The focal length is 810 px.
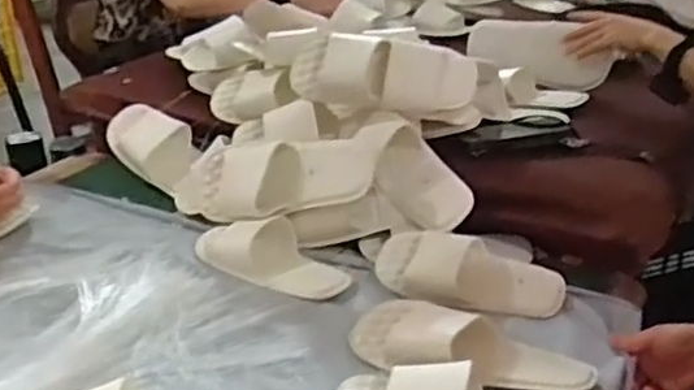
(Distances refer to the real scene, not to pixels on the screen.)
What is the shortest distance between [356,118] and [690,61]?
47.6cm

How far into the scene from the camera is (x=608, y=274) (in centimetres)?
97.2

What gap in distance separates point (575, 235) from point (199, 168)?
1.674 feet

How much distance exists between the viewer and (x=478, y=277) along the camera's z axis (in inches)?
36.66

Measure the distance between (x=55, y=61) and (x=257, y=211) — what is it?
0.99 metres

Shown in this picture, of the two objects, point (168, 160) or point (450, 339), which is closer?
point (450, 339)

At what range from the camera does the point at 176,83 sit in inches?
51.12

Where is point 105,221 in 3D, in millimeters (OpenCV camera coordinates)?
(-324, 37, 1140)

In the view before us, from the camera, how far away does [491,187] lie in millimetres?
1080

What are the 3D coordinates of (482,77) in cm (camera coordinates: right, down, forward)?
(19.8, -17.1, 118.2)

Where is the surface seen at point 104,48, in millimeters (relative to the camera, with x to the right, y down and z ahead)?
(-494, -298, 1747)

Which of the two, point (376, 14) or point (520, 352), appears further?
point (376, 14)

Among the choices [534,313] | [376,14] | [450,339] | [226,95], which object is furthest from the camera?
[376,14]

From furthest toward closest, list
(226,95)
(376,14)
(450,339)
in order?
(376,14)
(226,95)
(450,339)

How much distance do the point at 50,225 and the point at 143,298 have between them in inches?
10.43

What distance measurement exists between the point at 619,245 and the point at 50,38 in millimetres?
1358

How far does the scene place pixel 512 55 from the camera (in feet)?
4.29

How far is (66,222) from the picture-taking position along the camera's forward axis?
1137 mm

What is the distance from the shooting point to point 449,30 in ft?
4.91

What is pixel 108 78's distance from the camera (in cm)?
132.4

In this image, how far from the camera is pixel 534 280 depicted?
37.04 inches

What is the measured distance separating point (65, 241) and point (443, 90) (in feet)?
1.74

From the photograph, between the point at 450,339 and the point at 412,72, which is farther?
the point at 412,72
